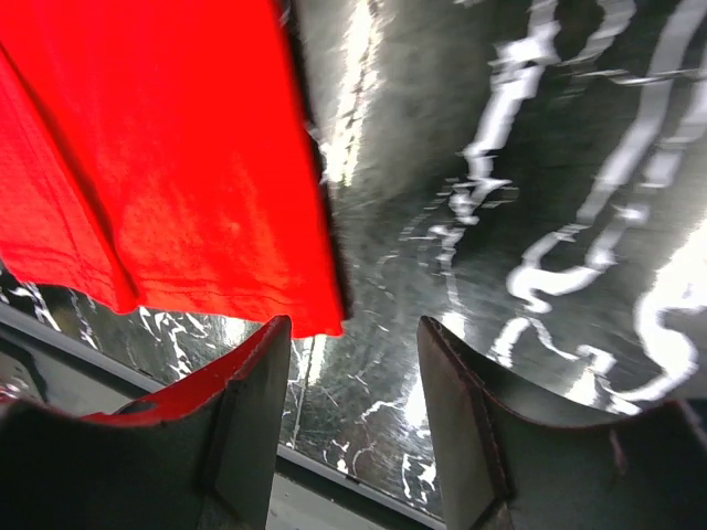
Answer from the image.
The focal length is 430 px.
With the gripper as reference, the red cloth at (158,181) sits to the left.
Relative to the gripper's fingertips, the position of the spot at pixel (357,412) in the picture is lower.
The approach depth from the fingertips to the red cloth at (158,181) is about 0.066m.
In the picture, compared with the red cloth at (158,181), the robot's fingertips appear lower.
